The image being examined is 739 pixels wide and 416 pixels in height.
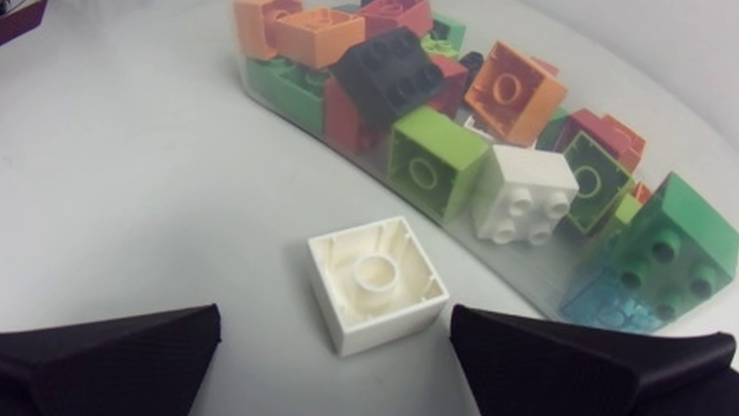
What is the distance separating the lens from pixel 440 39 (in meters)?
0.095

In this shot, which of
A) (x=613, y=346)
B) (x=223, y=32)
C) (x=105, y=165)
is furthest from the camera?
(x=223, y=32)

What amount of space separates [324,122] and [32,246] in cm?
14.3

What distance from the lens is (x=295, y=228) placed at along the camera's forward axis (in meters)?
0.141

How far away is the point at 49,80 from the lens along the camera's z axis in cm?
21.3

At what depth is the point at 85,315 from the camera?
10.4cm

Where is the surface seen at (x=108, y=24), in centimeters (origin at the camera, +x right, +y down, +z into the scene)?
(-26.0, -19.0, 28.9)

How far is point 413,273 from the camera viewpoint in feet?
0.364

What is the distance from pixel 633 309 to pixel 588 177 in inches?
1.77

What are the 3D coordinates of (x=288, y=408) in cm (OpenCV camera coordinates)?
(-2.2, 5.7, 9.7)

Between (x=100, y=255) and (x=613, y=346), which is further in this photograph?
(x=100, y=255)

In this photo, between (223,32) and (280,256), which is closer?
(280,256)

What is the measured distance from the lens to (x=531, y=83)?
84 mm

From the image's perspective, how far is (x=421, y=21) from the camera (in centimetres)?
9.5

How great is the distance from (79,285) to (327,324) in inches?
3.75

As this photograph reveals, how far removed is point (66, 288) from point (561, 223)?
0.170 m

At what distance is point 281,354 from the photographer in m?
0.108

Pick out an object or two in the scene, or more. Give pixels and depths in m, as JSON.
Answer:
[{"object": "white brick", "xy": [376, 280], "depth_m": 0.111}]
